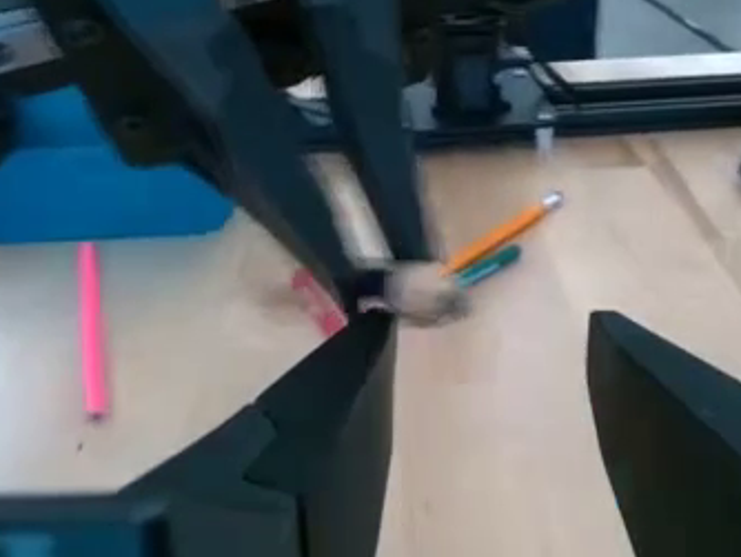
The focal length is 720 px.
Along the approach axis, how far is the pen located at (533, 214) ahead of the jaws?
A. 65.9 centimeters B. 33.7 centimeters C. 129.0 centimeters D. 17.2 centimeters
B.

My fingers vs the pen located at (533, 214): how far apart, left to right?
A. left 5.3 centimeters B. right 5.3 centimeters
B.

